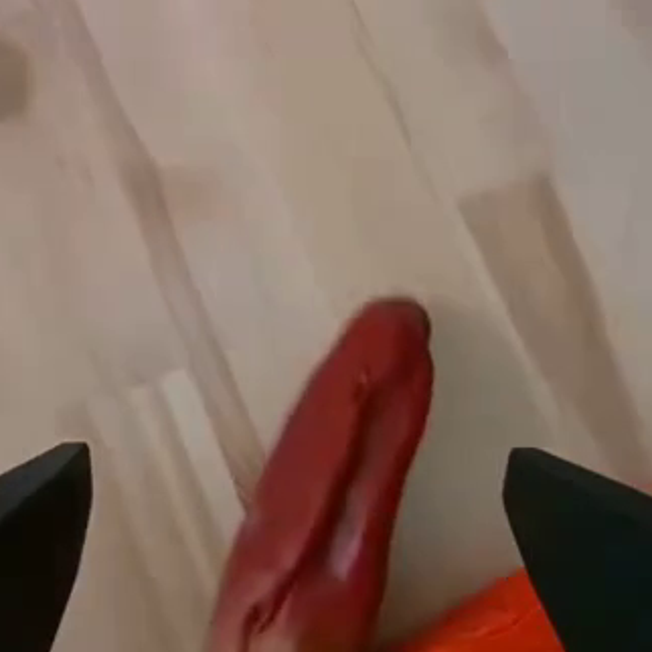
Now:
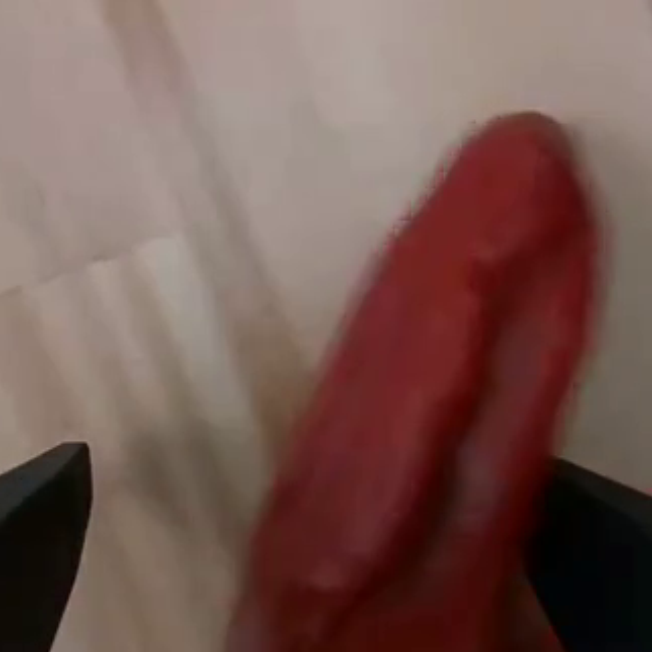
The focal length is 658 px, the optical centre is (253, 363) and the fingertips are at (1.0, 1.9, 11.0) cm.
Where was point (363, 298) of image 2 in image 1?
[296, 410]
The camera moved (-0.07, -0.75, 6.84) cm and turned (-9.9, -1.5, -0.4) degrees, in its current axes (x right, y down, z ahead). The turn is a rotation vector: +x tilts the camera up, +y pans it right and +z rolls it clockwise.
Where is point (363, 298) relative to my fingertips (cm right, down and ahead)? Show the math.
In image 1: (296, 410)
Lens distortion: small
Corrected for the turn = (296, 410) rotated by (9.9, 1.5, 0.4) degrees = (314, 296)
Parallax in x = 314 − 363 = -49 px
Pixels from centre = 314 − 253 = 61 px
Depth = (focal length × move right − pixels from centre × move ahead) ÷ parallax = (658 × (-0.07) − 61 × 6.84) ÷ (-49) = (-46.06 − 417.24) ÷ (-49) = -463.3 ÷ (-49) = 9.5 cm
Right of the camera = (x − centre x) × depth ÷ focal length = (363 − 253) × 9.5 ÷ 658 = 1.6 cm
Down from the camera = (y − centre y) × depth ÷ focal length = (298 − 363) × 9.5 ÷ 658 = -0.9 cm
From the fingertips = (right, down, depth) − fingertips = (1.6, -0.9, 9.5) − (1.0, 1.9, 11.0) = (0.6, -2.8, -1.5) cm
Between the fingers? no
